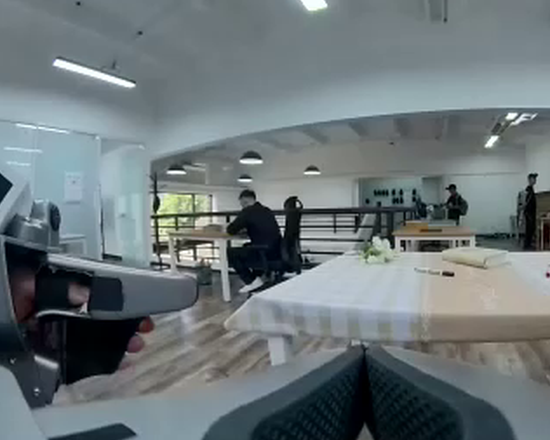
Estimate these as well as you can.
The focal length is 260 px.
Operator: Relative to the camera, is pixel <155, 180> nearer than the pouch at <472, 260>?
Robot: No.
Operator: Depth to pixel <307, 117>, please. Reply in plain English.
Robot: The depth of pixel <307, 117> is 357.0 cm.
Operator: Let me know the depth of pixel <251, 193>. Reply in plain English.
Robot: Pixel <251, 193> has a depth from the camera of 333.5 cm.
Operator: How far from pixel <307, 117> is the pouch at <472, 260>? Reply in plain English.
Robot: The real-world distance between the pouch at <472, 260> and pixel <307, 117> is approximately 322.1 cm.
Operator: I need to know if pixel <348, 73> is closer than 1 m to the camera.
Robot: No.
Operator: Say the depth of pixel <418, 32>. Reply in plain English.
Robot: Along the camera's viewing axis, pixel <418, 32> is 261.2 cm out.
